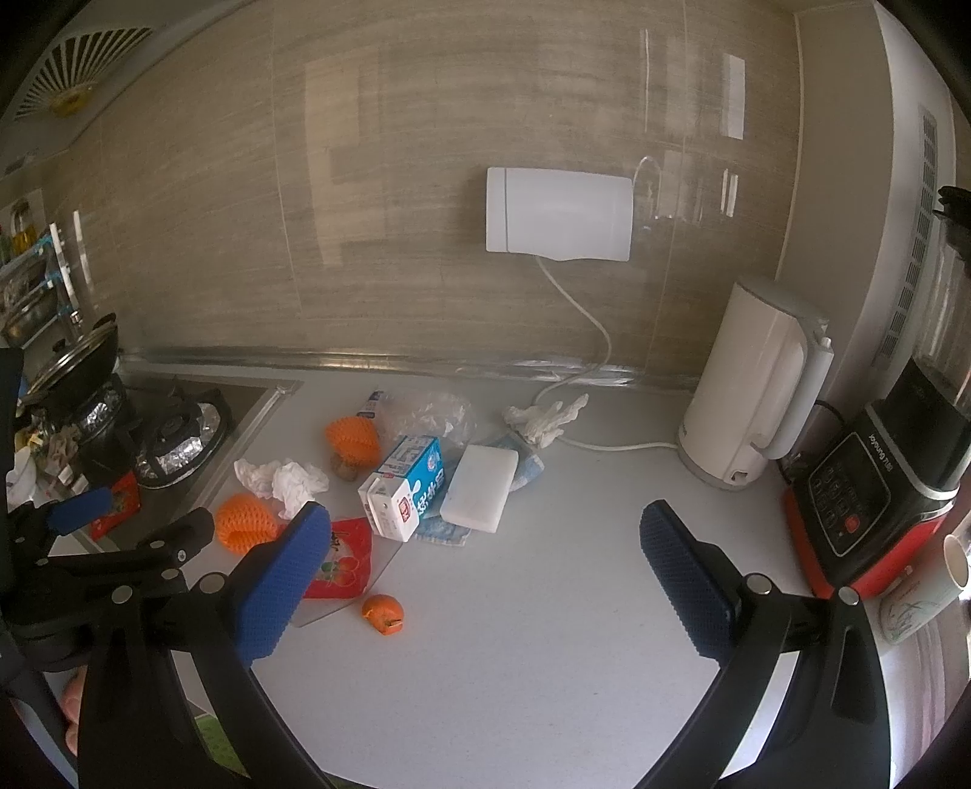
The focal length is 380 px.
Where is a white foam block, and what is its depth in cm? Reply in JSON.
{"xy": [477, 494], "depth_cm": 38.0}
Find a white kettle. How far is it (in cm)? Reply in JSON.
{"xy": [766, 368], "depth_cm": 31.7}
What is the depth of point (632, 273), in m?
0.490
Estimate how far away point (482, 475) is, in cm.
39.9
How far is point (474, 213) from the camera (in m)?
0.468
